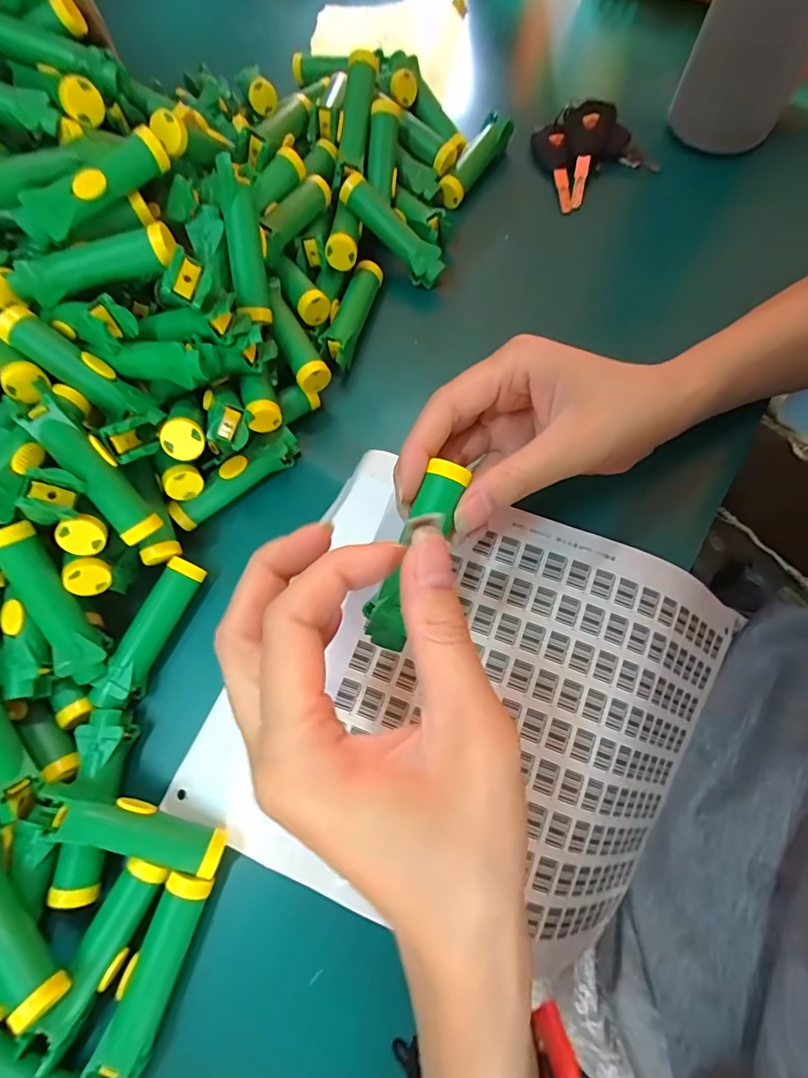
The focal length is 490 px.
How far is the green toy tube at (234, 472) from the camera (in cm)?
28.1
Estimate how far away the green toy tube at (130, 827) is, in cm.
21.7
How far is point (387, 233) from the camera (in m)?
0.314
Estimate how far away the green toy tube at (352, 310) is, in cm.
31.8
